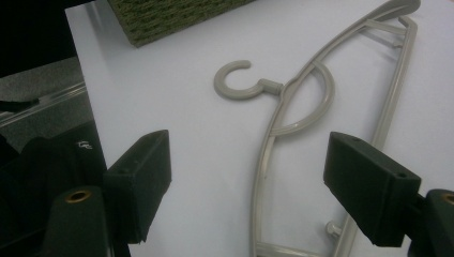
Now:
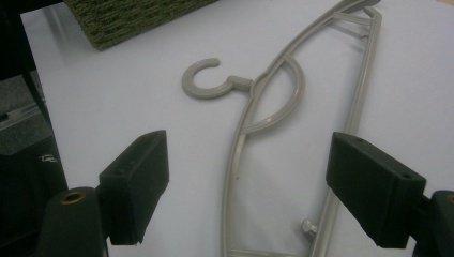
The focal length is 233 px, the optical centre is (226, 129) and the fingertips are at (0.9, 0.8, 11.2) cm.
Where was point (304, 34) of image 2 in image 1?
[336, 41]
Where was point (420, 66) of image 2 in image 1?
out of view
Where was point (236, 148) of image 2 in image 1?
[265, 149]
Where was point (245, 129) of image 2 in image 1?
[274, 131]
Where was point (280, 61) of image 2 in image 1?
[310, 67]
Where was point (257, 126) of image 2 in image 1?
[285, 130]
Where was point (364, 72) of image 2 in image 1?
[395, 83]
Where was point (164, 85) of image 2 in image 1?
[196, 83]
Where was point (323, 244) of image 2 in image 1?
[346, 246]
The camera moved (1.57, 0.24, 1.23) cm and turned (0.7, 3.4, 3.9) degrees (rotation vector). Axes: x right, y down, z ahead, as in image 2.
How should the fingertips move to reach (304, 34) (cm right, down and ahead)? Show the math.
Same point in image 1: (336, 41)
Lens distortion: small
Corrected for the turn = (336, 41) rotated by (-0.7, -3.4, -3.9) degrees = (313, 40)
Disparity in x = 313 − 304 = 9 px, too small to triangulate
Estimated depth ≈ 28.5 cm
Right of the camera ≈ 9.7 cm
Down from the camera ≈ -11.7 cm
Offset = (right, down, depth) − fingertips = (9.7, -11.7, 28.5) − (0.9, 0.8, 11.2) = (8.8, -12.5, 17.3) cm
Between the fingers? no
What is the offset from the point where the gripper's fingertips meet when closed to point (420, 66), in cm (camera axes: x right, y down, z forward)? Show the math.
Same point in image 1: out of view, so can't triangulate
Estimated depth ≈ 25.0 cm
Right of the camera ≈ 21.1 cm
Down from the camera ≈ -6.8 cm
Offset = (right, down, depth) − fingertips = (21.1, -6.8, 25.0) − (0.9, 0.8, 11.2) = (20.2, -7.6, 13.8) cm
Between the fingers? no
